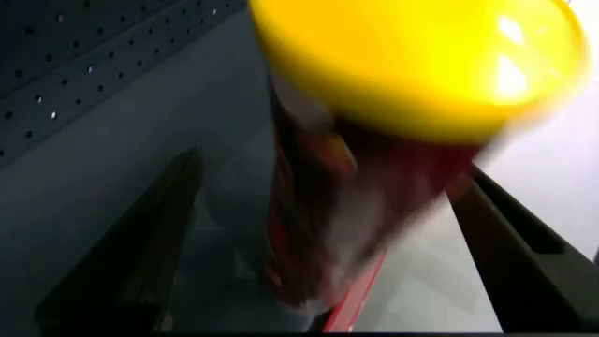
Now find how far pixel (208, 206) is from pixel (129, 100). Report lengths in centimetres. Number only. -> 16.0
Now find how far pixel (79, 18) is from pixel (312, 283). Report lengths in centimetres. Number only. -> 30.2
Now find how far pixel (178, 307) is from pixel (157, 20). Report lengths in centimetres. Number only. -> 29.8
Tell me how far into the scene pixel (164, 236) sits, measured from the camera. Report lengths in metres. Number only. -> 0.087
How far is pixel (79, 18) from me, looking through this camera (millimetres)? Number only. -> 269
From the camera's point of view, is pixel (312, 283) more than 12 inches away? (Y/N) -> N
